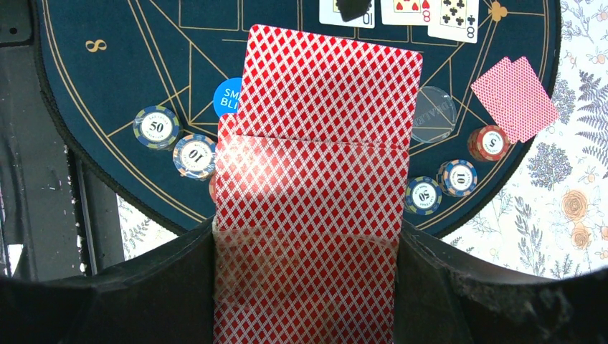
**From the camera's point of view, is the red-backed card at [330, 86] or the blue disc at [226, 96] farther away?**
the blue disc

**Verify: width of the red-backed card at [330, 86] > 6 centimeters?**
no

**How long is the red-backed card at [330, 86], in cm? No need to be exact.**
around 6 centimeters

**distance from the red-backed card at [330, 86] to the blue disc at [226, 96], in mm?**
around 225 millimeters

